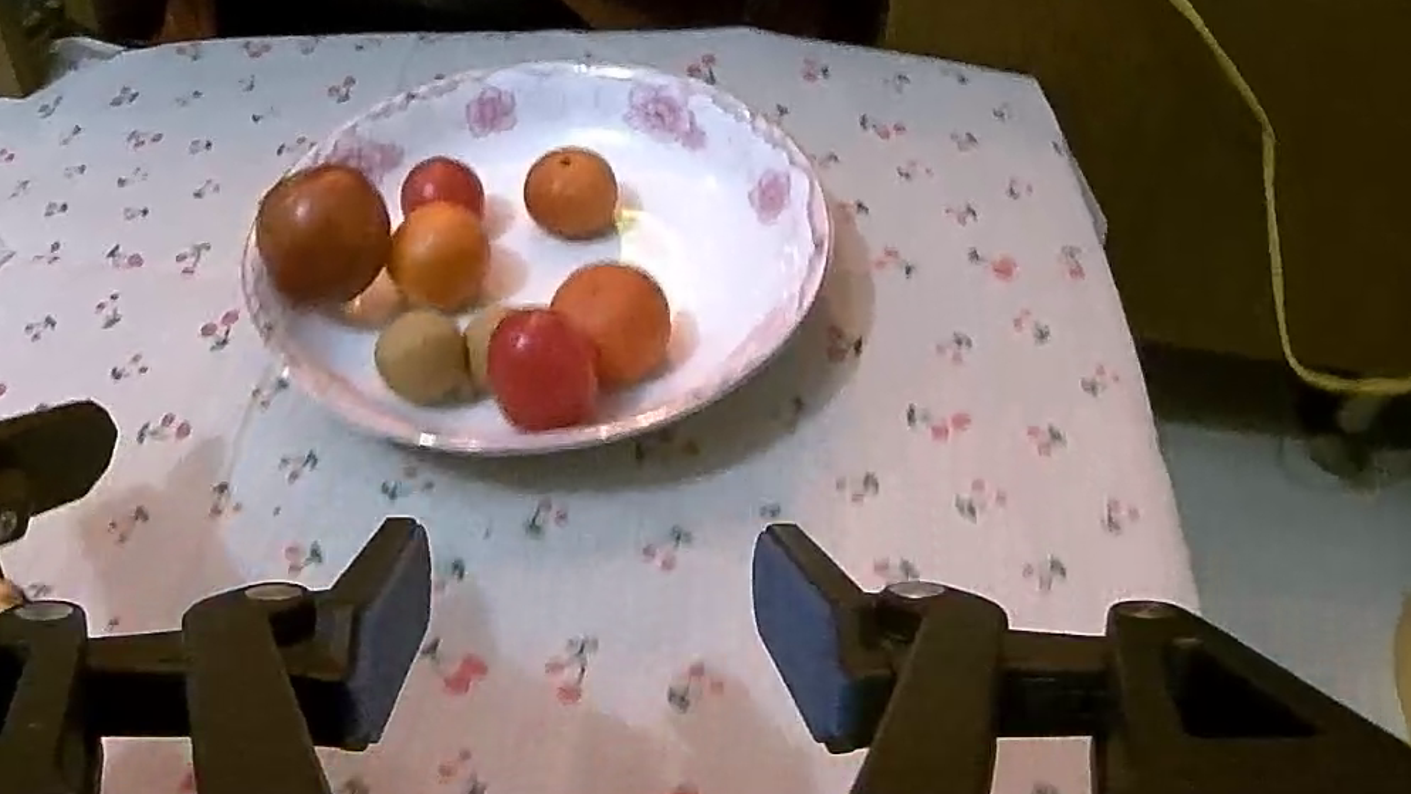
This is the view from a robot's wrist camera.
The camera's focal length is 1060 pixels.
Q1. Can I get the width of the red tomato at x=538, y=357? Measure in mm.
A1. Roughly 28mm.

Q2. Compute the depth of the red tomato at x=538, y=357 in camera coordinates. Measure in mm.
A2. It's roughly 268mm from the lens.

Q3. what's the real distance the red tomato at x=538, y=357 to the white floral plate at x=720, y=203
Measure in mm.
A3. They're about 110mm apart.

